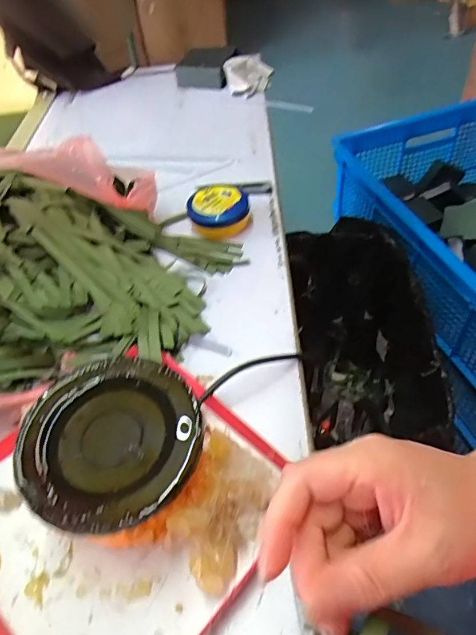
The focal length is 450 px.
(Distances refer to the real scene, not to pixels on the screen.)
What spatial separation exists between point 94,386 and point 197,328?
145 mm

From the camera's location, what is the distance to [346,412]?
40.62 inches

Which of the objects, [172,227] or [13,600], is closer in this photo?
[13,600]

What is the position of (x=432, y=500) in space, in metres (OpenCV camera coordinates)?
(0.086, 0.081, 0.200)

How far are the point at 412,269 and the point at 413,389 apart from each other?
10.30 inches

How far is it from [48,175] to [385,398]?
821 mm

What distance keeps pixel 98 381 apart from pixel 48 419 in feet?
0.130

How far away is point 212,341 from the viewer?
1.402 feet

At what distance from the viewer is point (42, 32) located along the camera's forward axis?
0.762 m

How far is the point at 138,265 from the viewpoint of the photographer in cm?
48.2

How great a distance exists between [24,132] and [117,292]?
577 millimetres

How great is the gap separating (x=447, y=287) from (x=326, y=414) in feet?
1.494

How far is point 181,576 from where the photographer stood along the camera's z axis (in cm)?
29.7

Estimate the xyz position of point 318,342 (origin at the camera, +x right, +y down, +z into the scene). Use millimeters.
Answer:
(195, 62, 1095)

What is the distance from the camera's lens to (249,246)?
513mm

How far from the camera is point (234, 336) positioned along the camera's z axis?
0.428 metres

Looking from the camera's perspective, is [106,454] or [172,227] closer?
[106,454]

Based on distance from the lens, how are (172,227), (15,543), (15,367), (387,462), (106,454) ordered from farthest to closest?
(172,227) → (15,367) → (15,543) → (106,454) → (387,462)

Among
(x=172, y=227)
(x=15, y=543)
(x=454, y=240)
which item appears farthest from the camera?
(x=454, y=240)

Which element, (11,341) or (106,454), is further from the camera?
(11,341)

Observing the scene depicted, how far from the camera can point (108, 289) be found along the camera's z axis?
1.535 ft

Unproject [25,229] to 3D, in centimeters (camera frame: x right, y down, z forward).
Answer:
(-23.7, -9.8, 50.4)

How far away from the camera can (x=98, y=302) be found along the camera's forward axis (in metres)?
0.464
